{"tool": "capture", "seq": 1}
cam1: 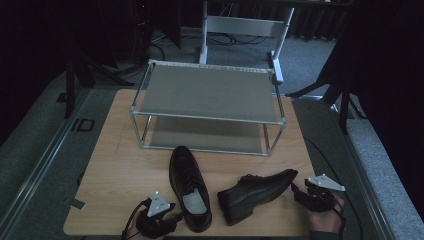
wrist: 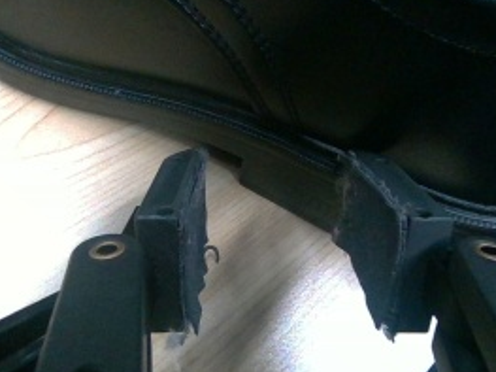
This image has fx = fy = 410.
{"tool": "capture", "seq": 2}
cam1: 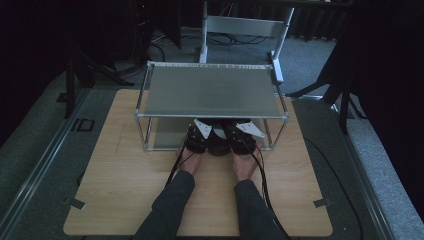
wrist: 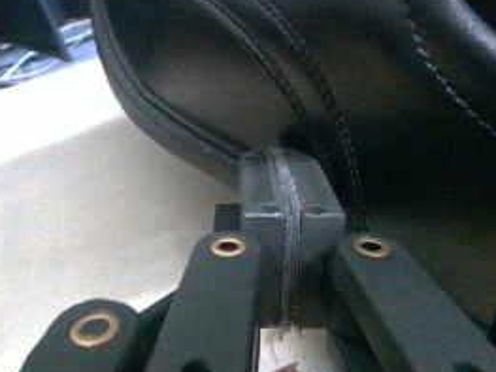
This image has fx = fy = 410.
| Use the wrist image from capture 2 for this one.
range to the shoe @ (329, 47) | 3.4 in |
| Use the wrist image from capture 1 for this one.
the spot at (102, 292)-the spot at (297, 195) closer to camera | The spot at (102, 292) |
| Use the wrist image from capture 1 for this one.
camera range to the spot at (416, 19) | 2.9 in |
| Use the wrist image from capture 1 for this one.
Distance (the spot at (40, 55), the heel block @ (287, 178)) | 3.5 in |
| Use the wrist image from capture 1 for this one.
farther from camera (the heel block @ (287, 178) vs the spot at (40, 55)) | The spot at (40, 55) |
